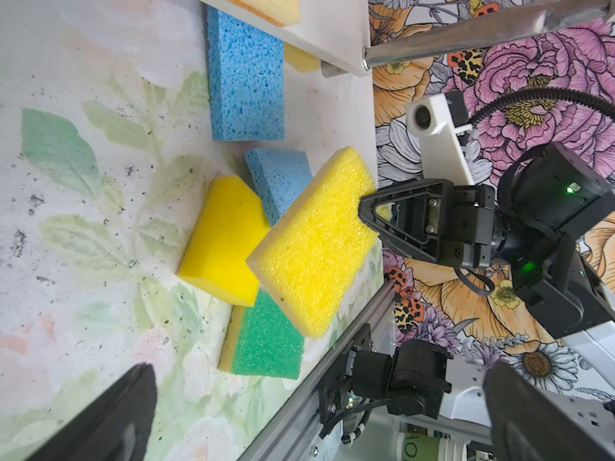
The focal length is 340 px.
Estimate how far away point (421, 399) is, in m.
0.44
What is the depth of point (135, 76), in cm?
23.3
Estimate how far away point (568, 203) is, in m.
0.29
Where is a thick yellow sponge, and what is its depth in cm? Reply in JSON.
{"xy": [305, 262], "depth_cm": 22.6}
